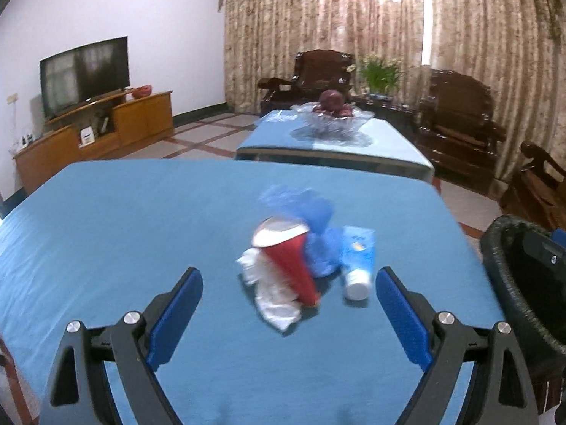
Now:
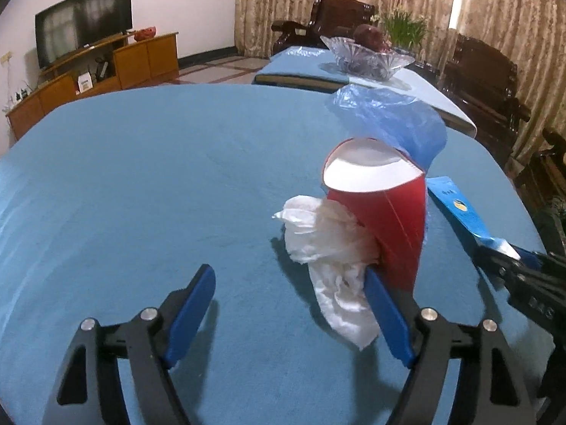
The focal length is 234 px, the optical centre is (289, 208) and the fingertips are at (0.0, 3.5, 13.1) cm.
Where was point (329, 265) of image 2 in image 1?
[260, 285]
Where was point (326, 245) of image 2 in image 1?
[258, 276]
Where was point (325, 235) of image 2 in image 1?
[258, 271]
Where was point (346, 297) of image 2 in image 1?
[274, 302]
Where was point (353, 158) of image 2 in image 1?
[272, 227]
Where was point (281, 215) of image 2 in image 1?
[240, 260]
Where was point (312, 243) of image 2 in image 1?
[251, 274]
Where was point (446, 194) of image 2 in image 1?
[354, 239]
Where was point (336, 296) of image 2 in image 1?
[267, 301]
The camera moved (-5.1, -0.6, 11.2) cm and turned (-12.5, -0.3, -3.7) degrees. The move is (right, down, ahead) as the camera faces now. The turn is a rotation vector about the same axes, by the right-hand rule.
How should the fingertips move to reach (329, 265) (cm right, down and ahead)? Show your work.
Same point in image 1: (260, 285)
Lens distortion: small
Without the rotation = (260, 285) rotated by (12.5, 0.3, 3.7) degrees = (259, 230)
Disparity in x = 259 - 329 = -70 px
Pixels from centre = 259 - 289 = -30 px
Depth = (focal length × move right - pixels from centre × move ahead) / disparity = (234 × (-5.1) - (-30) × 11.2) / (-70) = (-1193.4 - (-336)) / (-70) = -857.4 / (-70) = 12.2 cm
Right of the camera = (x - centre x) × depth / focal length = (329 - 289) × 12.2 / 234 = 2.1 cm
Down from the camera = (y - centre y) × depth / focal length = (265 - 208) × 12.2 / 234 = 3.0 cm
From the fingertips = (right, down, depth) - fingertips = (2.1, 3.0, 12.2) - (0.0, 3.5, 13.1) = (2.1, -0.5, -0.9) cm
Would closing now pinch that exact spot? maybe
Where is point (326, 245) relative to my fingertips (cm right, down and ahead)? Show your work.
Same point in image 1: (258, 276)
Lens distortion: small
Without the rotation = (258, 276) rotated by (12.5, 0.3, 3.7) degrees = (258, 221)
Disparity in x = 258 - 326 = -68 px
Pixels from centre = 258 - 289 = -31 px
Depth = (focal length × move right - pixels from centre × move ahead) / disparity = (234 × (-5.1) - (-31) × 11.2) / (-68) = (-1193.4 - (-347.2)) / (-68) = -846.2 / (-68) = 12.4 cm
Right of the camera = (x - centre x) × depth / focal length = (326 - 289) × 12.4 / 234 = 2.0 cm
Down from the camera = (y - centre y) × depth / focal length = (245 - 208) × 12.4 / 234 = 2.0 cm
From the fingertips = (right, down, depth) - fingertips = (2.0, 2.0, 12.4) - (0.0, 3.5, 13.1) = (2.0, -1.5, -0.7) cm
Would closing now pinch that exact spot? maybe
